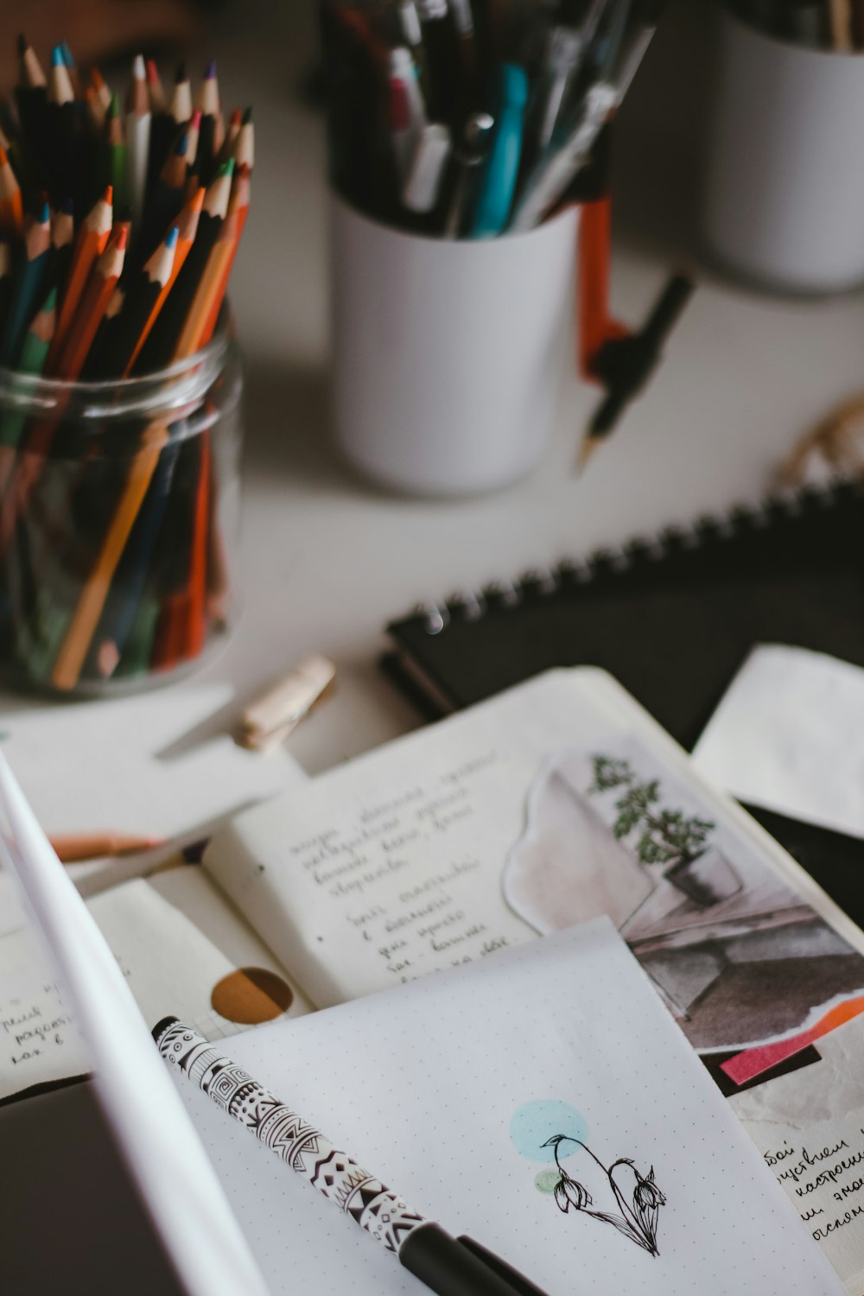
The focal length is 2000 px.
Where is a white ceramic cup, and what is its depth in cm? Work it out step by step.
Location: (447, 350)
Opposite edges: (422, 492), (467, 241)
Size in pixels = √((467 − 422)² + (492 − 241)²) = 255 px
Real size ≈ 9.1 cm
Distance from the camera = focal length × real size ÷ size in pixels = 2000 × 9.1 ÷ 255 = 71.4 cm
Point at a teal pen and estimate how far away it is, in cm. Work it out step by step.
Location: (501, 155)
Opposite edges: (487, 238), (517, 64)
Size in pixels = √((517 − 487)² + (238 − 64)²) = 177 px
Real size ≈ 5.8 cm
Distance from the camera = focal length × real size ÷ size in pixels = 2000 × 5.8 ÷ 177 = 65.5 cm
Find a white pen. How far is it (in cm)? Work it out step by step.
Location: (579, 136)
Opposite edges: (517, 230), (651, 25)
Size in pixels = √((651 − 517)² + (230 − 25)²) = 245 px
Real size ≈ 8.3 cm
Distance from the camera = focal length × real size ÷ size in pixels = 2000 × 8.3 ÷ 245 = 67.8 cm
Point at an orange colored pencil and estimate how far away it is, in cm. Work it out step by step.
Location: (108, 559)
Opposite edges: (59, 686), (160, 424)
Size in pixels = √((160 − 59)² + (686 − 424)²) = 281 px
Real size ≈ 8.8 cm
Distance from the camera = focal length × real size ÷ size in pixels = 2000 × 8.8 ÷ 281 = 62.6 cm
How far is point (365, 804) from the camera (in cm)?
62.2
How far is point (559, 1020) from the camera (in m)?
0.566
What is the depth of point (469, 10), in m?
0.684
